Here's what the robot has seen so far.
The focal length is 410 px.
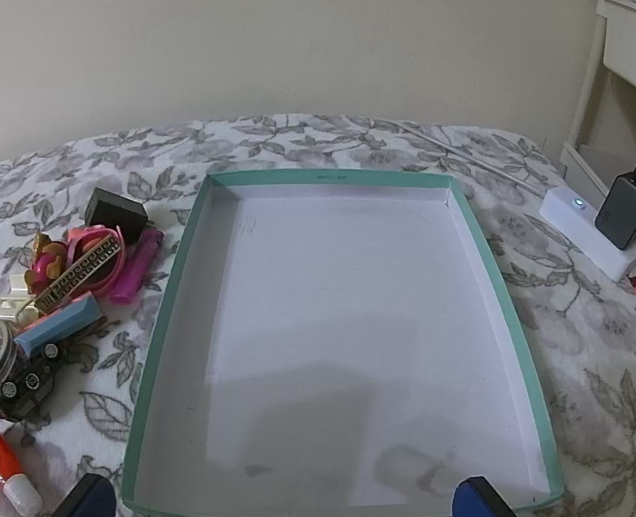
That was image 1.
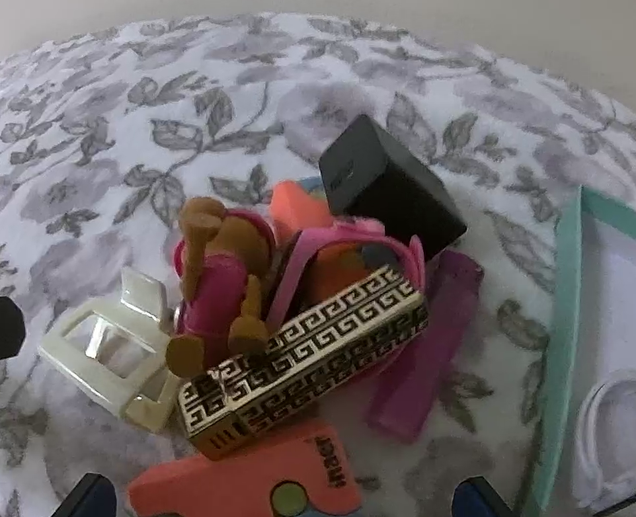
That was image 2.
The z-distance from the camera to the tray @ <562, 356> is 12 centimeters.
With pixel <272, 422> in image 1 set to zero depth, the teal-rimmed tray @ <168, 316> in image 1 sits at 3 centimeters.
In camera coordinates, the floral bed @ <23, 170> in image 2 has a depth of 25 centimeters.
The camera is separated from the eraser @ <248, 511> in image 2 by 10 centimeters.
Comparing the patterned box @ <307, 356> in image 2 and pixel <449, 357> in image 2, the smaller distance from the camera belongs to the patterned box @ <307, 356> in image 2.
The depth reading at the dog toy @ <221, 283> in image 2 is 12 centimeters.
